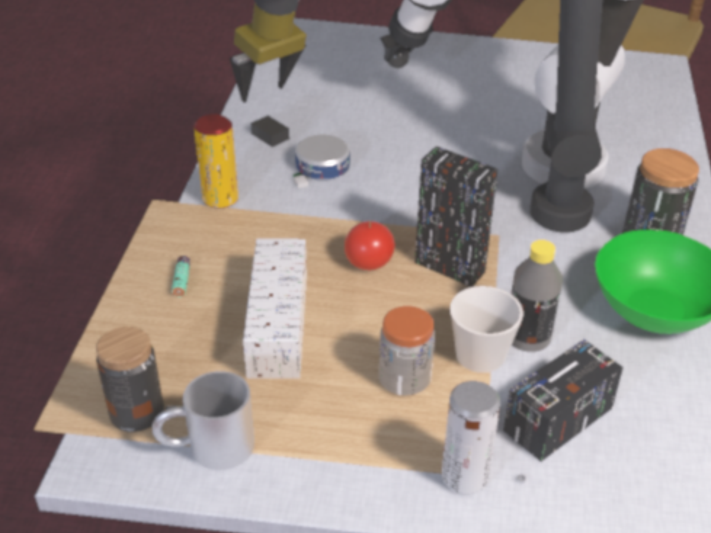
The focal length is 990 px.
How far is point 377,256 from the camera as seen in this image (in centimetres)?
134.2

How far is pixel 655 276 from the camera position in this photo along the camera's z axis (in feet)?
4.46

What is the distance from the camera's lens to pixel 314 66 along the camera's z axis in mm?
1820

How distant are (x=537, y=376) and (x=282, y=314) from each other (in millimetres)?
317

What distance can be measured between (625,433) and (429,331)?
0.870 feet

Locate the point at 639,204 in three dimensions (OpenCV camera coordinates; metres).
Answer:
(0.396, -0.088, 1.365)

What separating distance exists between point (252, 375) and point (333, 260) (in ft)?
0.81

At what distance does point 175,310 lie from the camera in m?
1.32

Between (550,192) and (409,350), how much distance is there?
0.42 m

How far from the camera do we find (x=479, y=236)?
1.30 metres

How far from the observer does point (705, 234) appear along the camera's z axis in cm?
145.2

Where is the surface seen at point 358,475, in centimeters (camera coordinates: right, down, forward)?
(0.3, 23.4, 111.0)

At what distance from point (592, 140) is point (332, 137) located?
1.403 ft

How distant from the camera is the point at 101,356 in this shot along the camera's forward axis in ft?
3.57

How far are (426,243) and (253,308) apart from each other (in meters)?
0.27

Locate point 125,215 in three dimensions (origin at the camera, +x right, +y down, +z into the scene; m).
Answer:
(-0.572, -0.127, 2.535)

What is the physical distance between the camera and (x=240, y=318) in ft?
4.28

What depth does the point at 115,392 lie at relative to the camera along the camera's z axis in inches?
43.72
